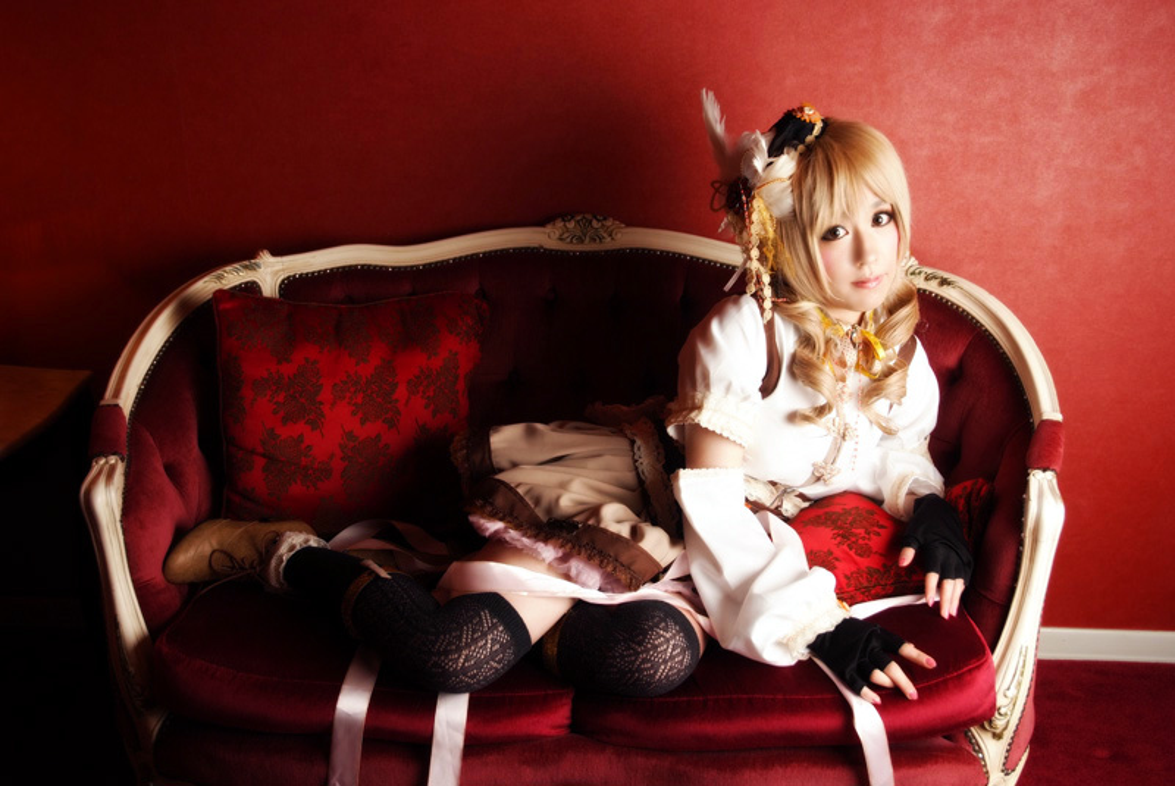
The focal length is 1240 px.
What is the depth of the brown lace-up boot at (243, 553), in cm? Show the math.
Opposite edges: (178, 541), (324, 544)
True size ≈ 22.9 cm
Size in the image = sqrt((324 - 178)^2 + (544 - 541)^2) = 146 px
Distance from the camera = focal length * true size / size in the image = 1240 * 22.9 / 146 = 194.5 cm
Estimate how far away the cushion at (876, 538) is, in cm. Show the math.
Opposite edges: (792, 527), (993, 489)
True size ≈ 32.1 cm
Size in the image = sqrt((993 - 792)^2 + (527 - 489)^2) = 205 px
Distance from the camera = focal length * true size / size in the image = 1240 * 32.1 / 205 = 194.2 cm
